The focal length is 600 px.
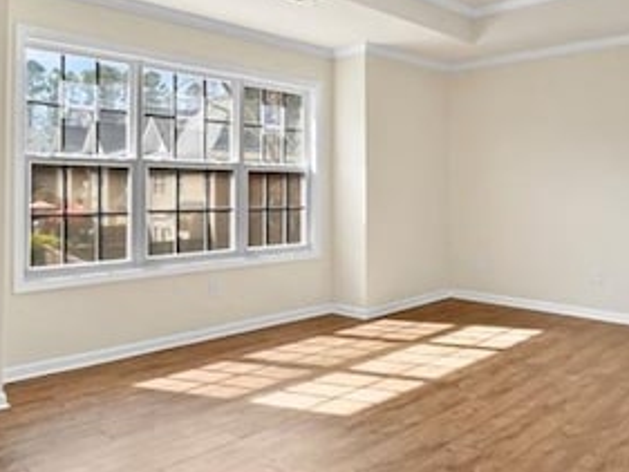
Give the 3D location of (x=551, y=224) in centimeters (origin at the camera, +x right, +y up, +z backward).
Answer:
(228, 12, -576)

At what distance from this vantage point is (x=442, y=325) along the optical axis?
5289 millimetres

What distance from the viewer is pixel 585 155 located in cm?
549

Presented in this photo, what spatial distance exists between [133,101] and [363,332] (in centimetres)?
259

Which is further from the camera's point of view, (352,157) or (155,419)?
(352,157)

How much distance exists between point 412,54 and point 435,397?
3.57 meters

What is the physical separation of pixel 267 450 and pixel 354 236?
10.0ft

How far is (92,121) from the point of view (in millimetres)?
4162

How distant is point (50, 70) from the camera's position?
3.92m

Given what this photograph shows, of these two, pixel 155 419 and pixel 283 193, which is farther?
pixel 283 193

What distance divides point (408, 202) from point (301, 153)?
122cm

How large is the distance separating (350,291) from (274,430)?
2.76 m

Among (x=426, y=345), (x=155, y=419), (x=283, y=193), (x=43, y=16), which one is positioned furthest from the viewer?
(x=283, y=193)

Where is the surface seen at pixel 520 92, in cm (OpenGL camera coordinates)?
(205, 144, -588)

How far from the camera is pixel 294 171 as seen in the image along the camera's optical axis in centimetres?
558

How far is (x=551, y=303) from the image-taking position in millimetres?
5803

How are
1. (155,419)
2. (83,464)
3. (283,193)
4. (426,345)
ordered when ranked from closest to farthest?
(83,464) < (155,419) < (426,345) < (283,193)

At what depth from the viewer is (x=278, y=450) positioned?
2.82 metres

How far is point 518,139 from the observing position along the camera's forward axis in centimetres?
593

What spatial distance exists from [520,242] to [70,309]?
165 inches

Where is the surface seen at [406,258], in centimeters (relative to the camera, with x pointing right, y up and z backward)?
(92, -21, -602)

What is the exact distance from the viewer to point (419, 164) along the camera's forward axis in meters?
6.13

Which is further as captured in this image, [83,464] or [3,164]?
[3,164]
